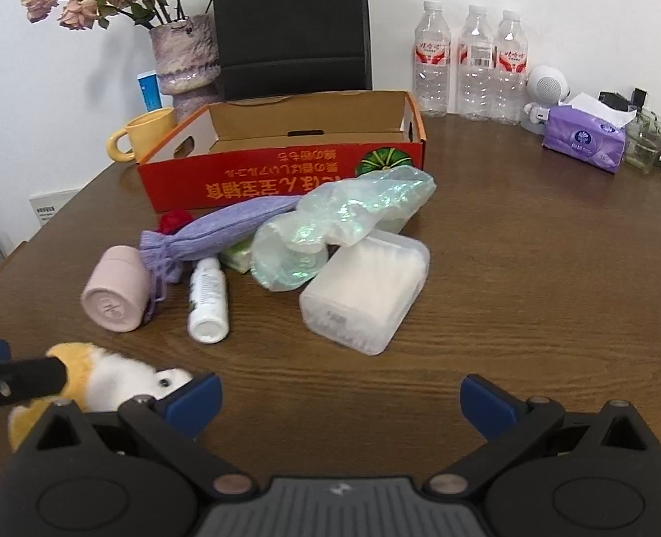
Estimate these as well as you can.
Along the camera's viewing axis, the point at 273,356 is 0.250 meters out.
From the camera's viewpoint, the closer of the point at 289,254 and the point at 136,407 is the point at 136,407.
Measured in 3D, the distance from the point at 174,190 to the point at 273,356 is 0.262 meters.
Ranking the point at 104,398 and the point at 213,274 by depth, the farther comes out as the point at 213,274.
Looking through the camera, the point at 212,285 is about 0.273 meters away.
